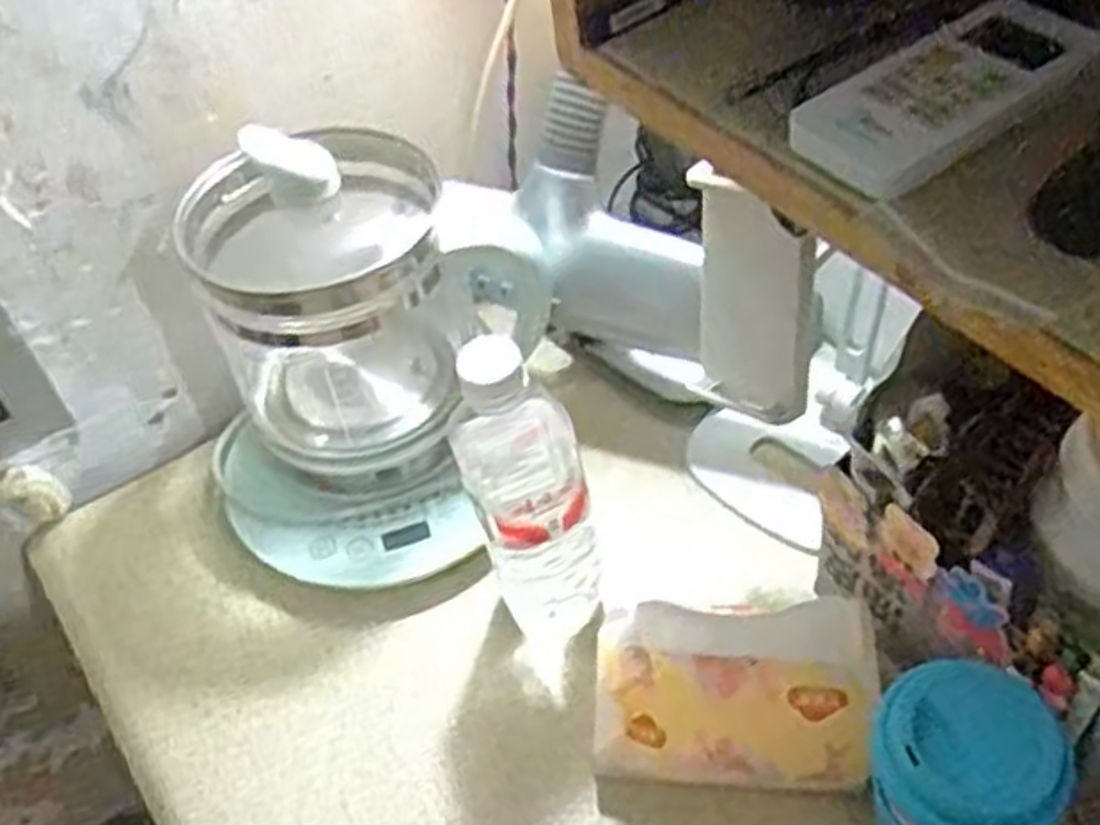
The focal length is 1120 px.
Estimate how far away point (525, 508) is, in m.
0.577
